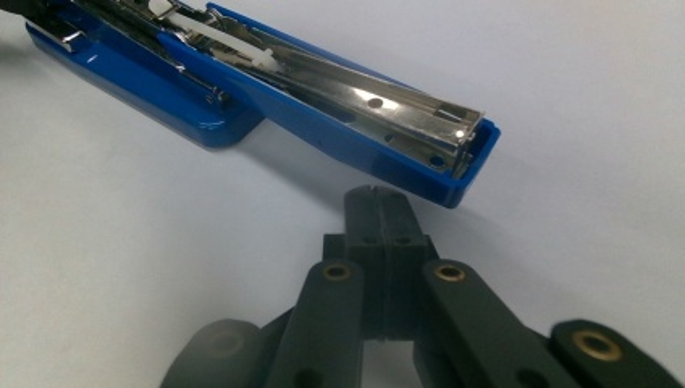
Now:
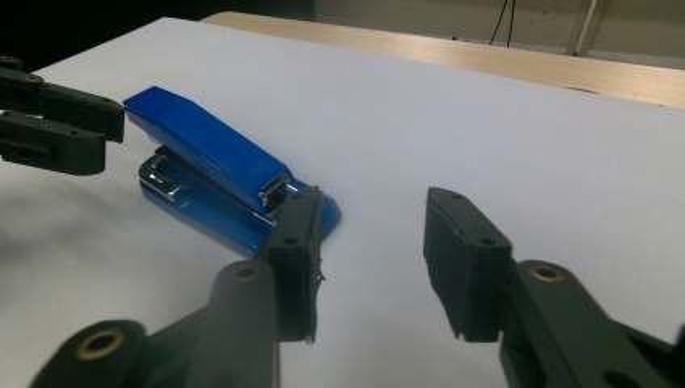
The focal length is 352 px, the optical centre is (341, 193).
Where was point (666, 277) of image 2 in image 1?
[664, 176]
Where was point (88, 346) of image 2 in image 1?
on the gripper
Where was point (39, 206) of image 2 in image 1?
out of view
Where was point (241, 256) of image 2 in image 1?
[173, 131]
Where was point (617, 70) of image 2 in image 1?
out of view
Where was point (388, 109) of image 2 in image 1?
out of view
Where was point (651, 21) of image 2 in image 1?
out of view
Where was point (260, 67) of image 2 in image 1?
out of view
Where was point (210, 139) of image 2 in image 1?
out of view
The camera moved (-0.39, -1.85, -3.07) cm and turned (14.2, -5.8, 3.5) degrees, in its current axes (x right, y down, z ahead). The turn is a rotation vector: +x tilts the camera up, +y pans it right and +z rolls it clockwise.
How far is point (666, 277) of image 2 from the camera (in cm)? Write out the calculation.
Same point in image 1: (664, 176)
Lens distortion: small
With the camera's turn undone = (664, 176) rotated by (-14.2, 5.8, -3.5) degrees = (742, 244)
Parallax in x = 742 - 666 = 76 px
Pixels from centre = 742 - 341 = 401 px
Depth = (focal length * move right - pixels from centre * move ahead) / parallax = (352 * (-0.39) - 401 * (-3.07)) / 76 = (-137.28 - (-1231.07)) / 76 = 1093.79 / 76 = 14.4 cm
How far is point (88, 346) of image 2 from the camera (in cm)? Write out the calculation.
Same point in image 1: it moves with the camera, so can't triangulate
Depth by eye: about 5.6 cm
